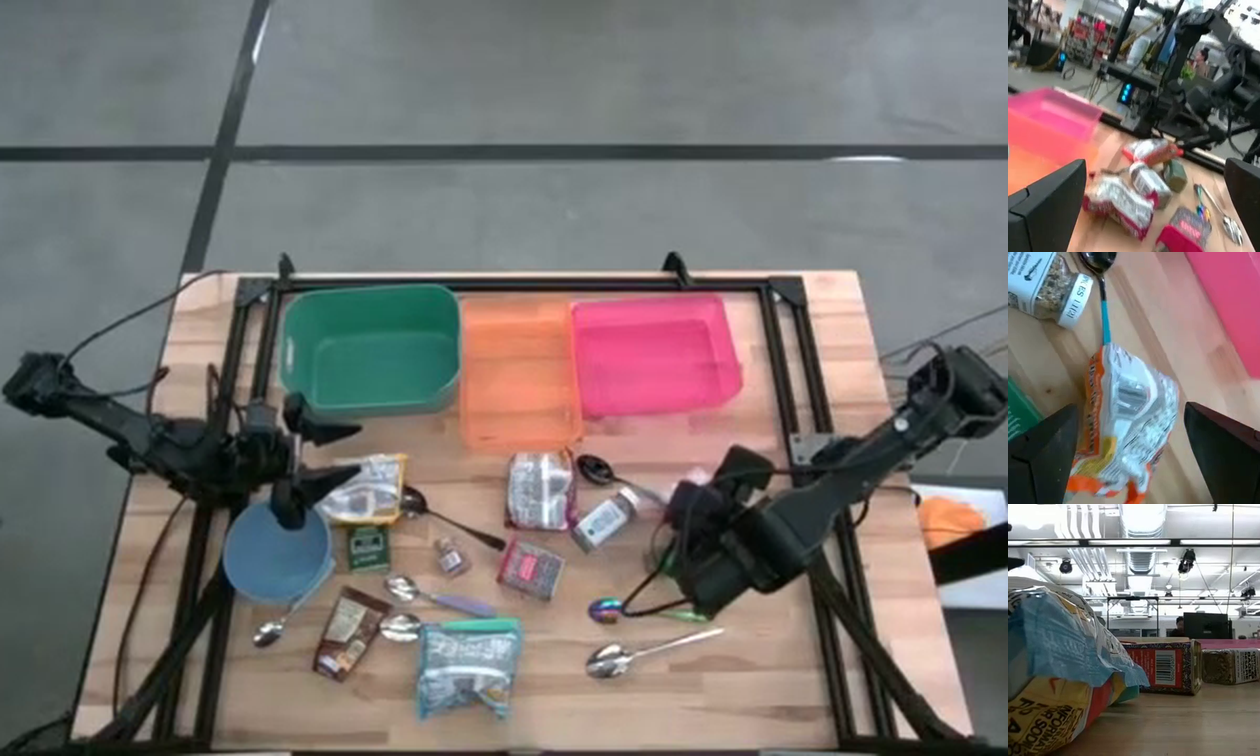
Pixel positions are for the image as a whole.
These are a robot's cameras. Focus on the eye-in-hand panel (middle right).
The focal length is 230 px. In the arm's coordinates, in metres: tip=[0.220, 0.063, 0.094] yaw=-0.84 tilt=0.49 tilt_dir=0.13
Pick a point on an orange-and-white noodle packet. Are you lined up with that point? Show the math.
Orange-and-white noodle packet: at (1127, 423)
Where the gripper would land: (1115, 408)
Offset right in the image: about 0.010 m
Offset up in the image: about -0.010 m
Image right, in the arm's axes = (cos(yaw), sin(yaw)) = (cos(-0.84), sin(-0.84)) = (0.667, -0.745)
Image up, in the arm's axes = (-sin(yaw), cos(yaw)) = (0.745, 0.667)
Move = offset right * image right + offset up * image up = 0.010 * (0.667, -0.745) + (-0.010) * (0.745, 0.667) = (-0.001, -0.014) m
Goal = tip + move = (0.220, 0.063) + (-0.001, -0.014) = (0.219, 0.049) m
Length of the move = sqrt((-0.001)^2 + (-0.014)^2) = 0.014 m
Lined up (within 0.02 m)? 0.014 < 0.02, so yes
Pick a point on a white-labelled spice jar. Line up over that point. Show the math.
White-labelled spice jar: at (1014, 283)
Where the gripper would land: (1115, 408)
Offset right in the image: about -0.063 m
Offset up in the image: about 0.084 m
Image right, in the arm's axes = (cos(yaw), sin(yaw)) = (cos(-0.84), sin(-0.84)) = (0.667, -0.745)
Image up, in the arm's axes = (-sin(yaw), cos(yaw)) = (0.745, 0.667)
Move = offset right * image right + offset up * image up = -0.063 * (0.667, -0.745) + 0.084 * (0.745, 0.667) = (0.021, 0.103) m
Goal = tip + move = (0.220, 0.063) + (0.021, 0.103) = (0.241, 0.166) m
Length of the move = sqrt(0.021^2 + 0.103^2) = 0.105 m
Lined up before moving (within 0.02 m)? 0.105 >= 0.02, so no
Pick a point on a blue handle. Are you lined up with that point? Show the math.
Blue handle: at (1106, 323)
Where the gripper would land: (1115, 408)
Offset right in the image: about 0.012 m, after correcting for the viewing angle (in raw pixels, the point is left of the landing spot)
Offset up in the image: about 0.074 m
Image right, in the arm's axes = (cos(yaw), sin(yaw)) = (cos(-0.84), sin(-0.84)) = (0.667, -0.745)
Image up, in the arm's axes = (-sin(yaw), cos(yaw)) = (0.745, 0.667)
Move = offset right * image right + offset up * image up = 0.012 * (0.667, -0.745) + 0.074 * (0.745, 0.667) = (0.063, 0.040) m
Goal = tip + move = (0.220, 0.063) + (0.063, 0.040) = (0.283, 0.103) m
Length of the move = sqrt(0.063^2 + 0.040^2) = 0.075 m
Lined up (within 0.02 m)? 0.075 >= 0.02, so no
